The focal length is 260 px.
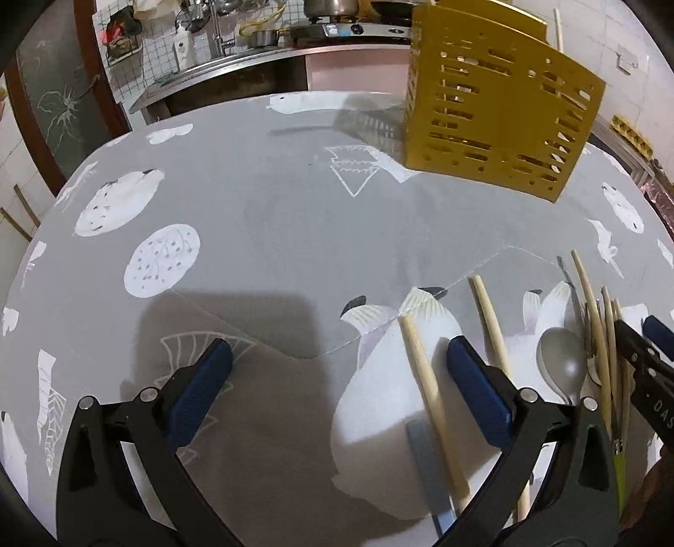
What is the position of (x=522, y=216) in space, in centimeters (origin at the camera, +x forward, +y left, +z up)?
(15.5, -13.8, 3.8)

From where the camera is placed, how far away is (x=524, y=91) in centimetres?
10.9

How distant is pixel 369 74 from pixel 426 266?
3.657 feet

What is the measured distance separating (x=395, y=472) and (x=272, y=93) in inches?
42.53

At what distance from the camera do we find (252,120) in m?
0.24

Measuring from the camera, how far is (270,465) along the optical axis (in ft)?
0.27

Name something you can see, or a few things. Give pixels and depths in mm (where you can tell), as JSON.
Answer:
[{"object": "pale wooden chopstick", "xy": [434, 404], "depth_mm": 94}, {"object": "dull metal spoon", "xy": [562, 362]}, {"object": "grey printed tablecloth", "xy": [261, 236], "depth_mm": 147}]

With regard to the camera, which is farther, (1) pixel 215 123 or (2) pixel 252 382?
(1) pixel 215 123

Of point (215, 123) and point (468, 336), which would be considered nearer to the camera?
point (468, 336)

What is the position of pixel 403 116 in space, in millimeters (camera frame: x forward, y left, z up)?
(234, -69, 159)

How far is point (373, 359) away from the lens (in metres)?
0.11

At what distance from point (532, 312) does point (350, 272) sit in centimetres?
10.6

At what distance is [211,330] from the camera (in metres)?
0.12

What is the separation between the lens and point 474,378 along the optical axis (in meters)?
0.08

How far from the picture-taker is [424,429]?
3.47 inches

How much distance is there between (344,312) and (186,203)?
0.14 metres

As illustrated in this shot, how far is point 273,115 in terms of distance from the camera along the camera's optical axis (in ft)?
0.79

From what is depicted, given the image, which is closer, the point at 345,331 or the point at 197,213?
the point at 345,331
